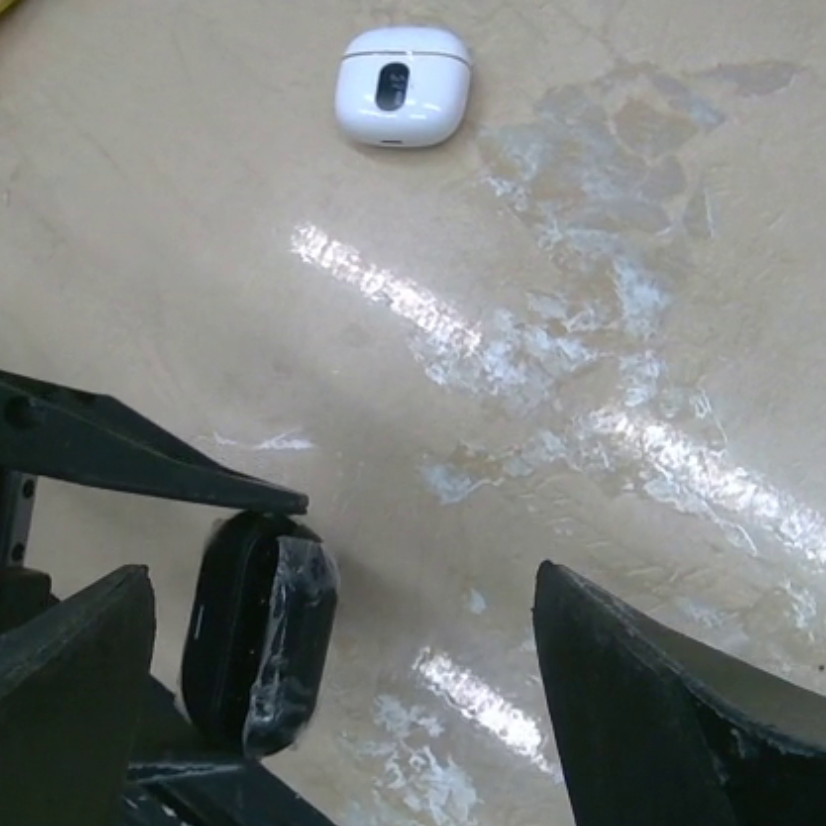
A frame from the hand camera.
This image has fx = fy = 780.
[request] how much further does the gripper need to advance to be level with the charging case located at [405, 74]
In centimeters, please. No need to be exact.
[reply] ~23 cm
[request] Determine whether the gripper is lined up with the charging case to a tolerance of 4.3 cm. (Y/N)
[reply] Y
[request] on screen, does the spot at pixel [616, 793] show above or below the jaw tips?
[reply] below
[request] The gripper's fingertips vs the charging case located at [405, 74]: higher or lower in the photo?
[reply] lower
